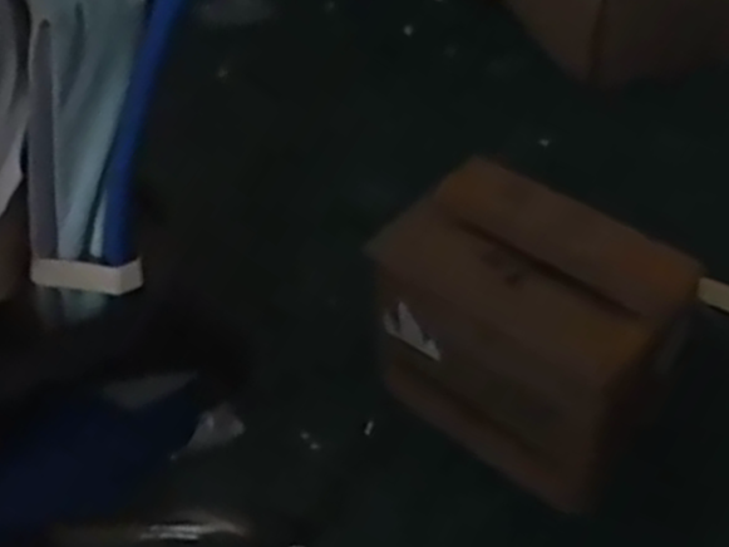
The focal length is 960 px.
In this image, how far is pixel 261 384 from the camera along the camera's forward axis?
1455 mm

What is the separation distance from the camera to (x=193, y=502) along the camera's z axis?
4.056ft

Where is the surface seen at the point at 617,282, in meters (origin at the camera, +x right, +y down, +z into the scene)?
(0.316, 0.012, 1.204)

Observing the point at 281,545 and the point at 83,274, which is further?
the point at 281,545

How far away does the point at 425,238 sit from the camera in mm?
1289

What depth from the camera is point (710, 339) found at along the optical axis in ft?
4.892

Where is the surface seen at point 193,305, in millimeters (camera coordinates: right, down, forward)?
(-255, 48, 1431)

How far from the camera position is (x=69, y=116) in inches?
26.14

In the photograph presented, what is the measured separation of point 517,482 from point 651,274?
35.0 centimetres

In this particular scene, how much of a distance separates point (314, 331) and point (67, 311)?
77.3cm

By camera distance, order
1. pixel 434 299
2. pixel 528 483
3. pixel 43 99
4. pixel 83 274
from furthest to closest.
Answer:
pixel 528 483, pixel 434 299, pixel 83 274, pixel 43 99

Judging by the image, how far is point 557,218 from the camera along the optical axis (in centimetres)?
125.7

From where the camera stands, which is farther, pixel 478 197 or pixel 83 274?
pixel 478 197

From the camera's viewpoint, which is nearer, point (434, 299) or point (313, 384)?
point (434, 299)

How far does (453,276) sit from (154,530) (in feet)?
1.674

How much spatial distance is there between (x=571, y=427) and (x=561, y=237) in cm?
24.7

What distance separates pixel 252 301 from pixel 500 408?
1.414 feet

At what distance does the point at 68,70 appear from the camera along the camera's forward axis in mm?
646

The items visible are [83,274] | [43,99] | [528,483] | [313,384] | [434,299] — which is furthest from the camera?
[313,384]

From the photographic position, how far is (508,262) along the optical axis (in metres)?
1.261

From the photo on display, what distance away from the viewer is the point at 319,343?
1.508 meters

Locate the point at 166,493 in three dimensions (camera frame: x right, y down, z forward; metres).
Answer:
(-0.255, 0.283, 1.231)

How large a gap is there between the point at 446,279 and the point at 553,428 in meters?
0.242
